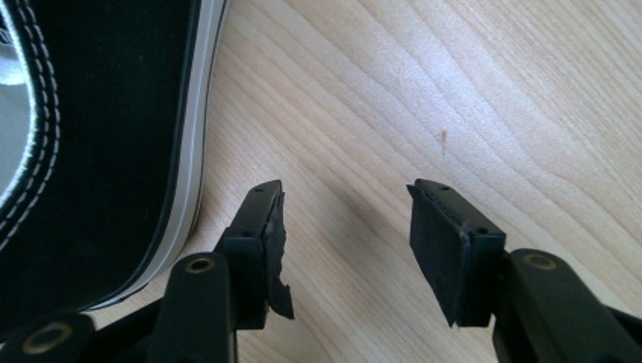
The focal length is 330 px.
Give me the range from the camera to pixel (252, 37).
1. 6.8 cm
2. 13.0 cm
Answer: 2
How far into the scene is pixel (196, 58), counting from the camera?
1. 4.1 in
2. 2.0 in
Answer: 1
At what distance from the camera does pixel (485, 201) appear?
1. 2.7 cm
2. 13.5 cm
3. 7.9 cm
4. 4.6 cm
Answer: 2
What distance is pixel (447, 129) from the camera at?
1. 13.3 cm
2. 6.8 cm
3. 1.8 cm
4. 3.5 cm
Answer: 1
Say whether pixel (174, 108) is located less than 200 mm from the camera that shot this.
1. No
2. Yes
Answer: 2
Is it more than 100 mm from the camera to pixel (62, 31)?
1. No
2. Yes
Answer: 1
